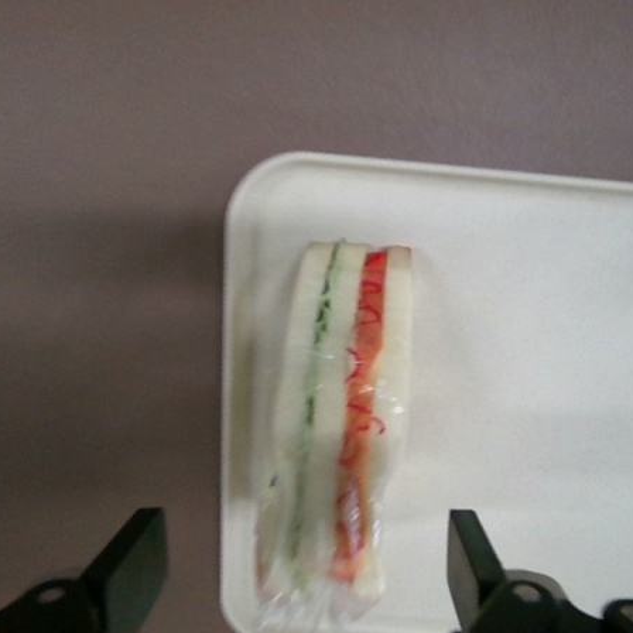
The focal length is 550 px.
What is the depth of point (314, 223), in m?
0.246
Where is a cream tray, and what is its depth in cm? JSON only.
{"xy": [574, 424], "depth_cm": 27.4}
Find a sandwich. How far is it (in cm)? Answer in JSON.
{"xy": [335, 424], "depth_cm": 19.3}
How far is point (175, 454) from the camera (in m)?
0.284
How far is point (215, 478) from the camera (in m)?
0.287
